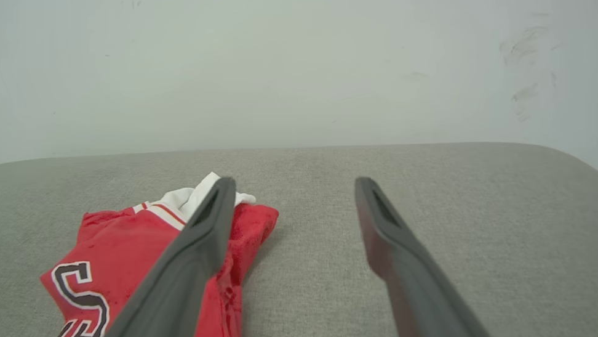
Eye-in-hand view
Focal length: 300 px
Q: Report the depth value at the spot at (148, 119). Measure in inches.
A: 27.7 inches
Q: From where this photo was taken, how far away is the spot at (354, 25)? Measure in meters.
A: 0.562 meters
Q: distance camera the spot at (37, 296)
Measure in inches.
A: 9.8 inches
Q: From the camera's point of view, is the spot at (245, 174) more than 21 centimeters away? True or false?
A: true
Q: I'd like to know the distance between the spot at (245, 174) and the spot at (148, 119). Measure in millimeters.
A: 432 millimeters
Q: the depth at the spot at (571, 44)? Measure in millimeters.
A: 536 millimeters
